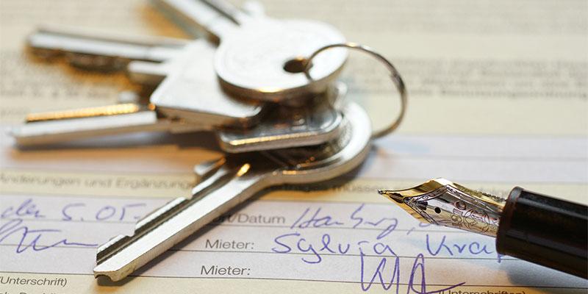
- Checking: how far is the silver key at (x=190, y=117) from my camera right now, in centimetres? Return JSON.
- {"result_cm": 17.1}
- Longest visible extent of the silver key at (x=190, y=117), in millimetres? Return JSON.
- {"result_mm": 57}
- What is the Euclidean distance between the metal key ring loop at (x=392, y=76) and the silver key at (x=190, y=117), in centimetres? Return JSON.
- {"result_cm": 3.6}
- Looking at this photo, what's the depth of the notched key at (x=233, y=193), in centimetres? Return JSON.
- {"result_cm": 16.4}
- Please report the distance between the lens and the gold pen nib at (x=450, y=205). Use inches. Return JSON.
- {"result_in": 5.8}
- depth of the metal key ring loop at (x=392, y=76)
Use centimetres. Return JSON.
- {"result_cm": 17.2}
